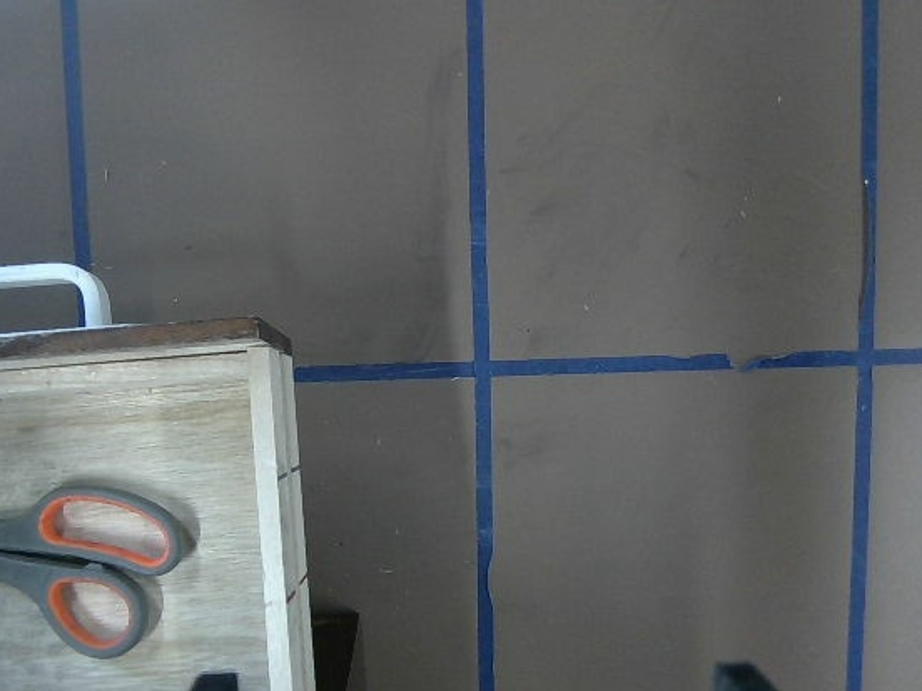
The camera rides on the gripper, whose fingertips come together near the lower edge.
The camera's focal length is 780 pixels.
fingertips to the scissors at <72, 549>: 26.6 centimetres
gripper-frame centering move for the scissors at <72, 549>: 17.3 centimetres left, 3.2 centimetres down
